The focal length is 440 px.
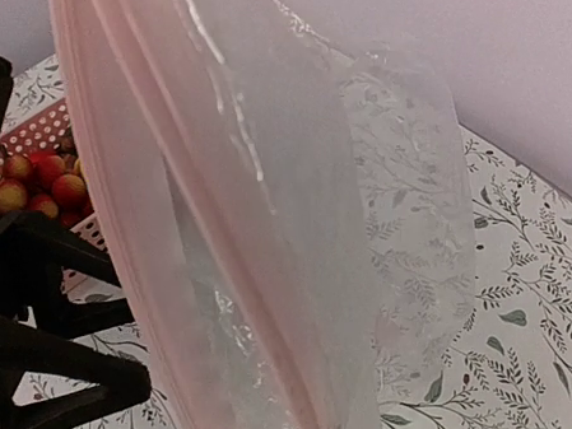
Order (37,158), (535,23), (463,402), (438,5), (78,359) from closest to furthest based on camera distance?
(78,359) → (463,402) → (535,23) → (37,158) → (438,5)

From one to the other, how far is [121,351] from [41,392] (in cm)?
9.8

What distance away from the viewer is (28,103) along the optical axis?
61.3cm

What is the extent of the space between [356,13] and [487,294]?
1.424 ft

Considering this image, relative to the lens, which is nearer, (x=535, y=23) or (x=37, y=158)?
(x=535, y=23)

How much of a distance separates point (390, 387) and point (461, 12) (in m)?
0.435

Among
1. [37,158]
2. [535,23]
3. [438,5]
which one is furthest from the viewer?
[438,5]

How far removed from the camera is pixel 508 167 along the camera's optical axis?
50.7 centimetres

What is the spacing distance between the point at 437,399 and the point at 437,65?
0.423 m

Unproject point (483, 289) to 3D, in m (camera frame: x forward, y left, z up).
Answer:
(0.411, -0.203, -0.078)

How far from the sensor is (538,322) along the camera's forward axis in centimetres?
38.6

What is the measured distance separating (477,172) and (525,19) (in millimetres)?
198

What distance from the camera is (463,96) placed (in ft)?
1.775

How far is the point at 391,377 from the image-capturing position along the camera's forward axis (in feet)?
1.199

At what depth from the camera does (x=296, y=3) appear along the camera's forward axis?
0.661 metres

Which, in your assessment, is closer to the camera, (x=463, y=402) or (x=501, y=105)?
(x=463, y=402)

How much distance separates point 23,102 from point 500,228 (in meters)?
0.727

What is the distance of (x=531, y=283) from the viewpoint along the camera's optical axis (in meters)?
0.411

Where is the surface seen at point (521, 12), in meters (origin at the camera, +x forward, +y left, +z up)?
(0.403, -0.263, 0.231)

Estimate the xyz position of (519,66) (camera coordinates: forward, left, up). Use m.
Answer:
(0.449, -0.278, 0.180)

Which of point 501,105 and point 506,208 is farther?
point 501,105

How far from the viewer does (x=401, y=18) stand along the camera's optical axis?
1.755 ft

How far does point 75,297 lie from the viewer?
419 mm
